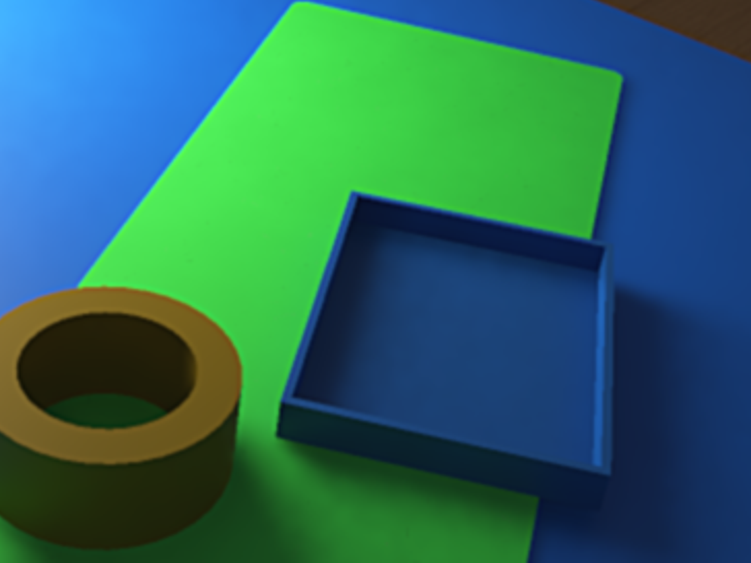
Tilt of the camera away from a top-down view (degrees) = 54
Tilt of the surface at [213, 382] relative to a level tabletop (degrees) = 0
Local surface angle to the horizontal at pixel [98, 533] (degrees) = 90
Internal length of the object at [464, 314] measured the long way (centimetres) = 18
